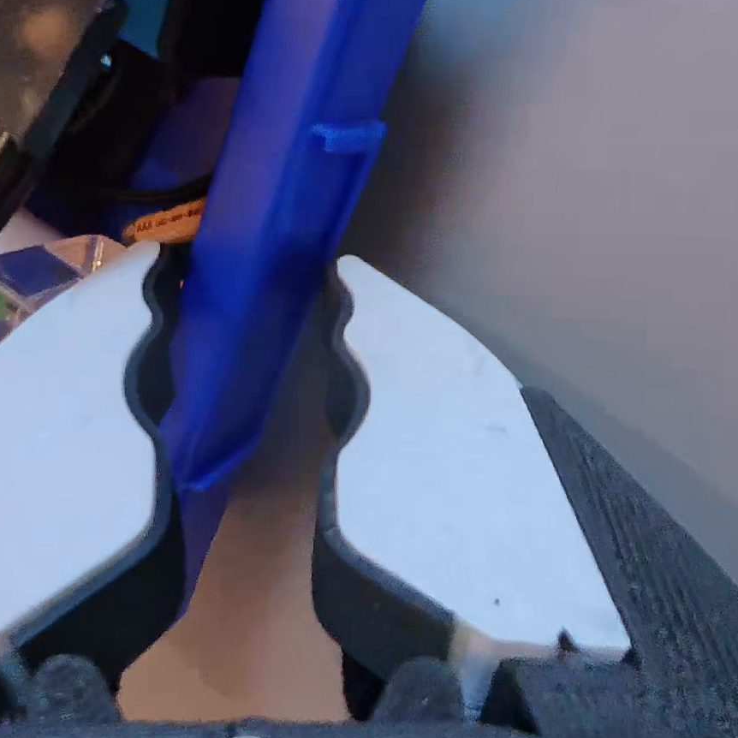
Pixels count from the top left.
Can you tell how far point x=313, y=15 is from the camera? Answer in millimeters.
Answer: Estimated at 98 mm.
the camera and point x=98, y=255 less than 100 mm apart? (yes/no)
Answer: no
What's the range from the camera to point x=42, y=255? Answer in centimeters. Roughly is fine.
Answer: Roughly 14 cm from the viewpoint.
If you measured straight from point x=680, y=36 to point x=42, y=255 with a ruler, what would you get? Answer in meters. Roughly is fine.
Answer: Approximately 0.13 m.
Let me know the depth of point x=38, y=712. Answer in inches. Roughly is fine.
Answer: Somewhere near 2 in.
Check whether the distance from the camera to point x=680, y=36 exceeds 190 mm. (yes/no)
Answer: no
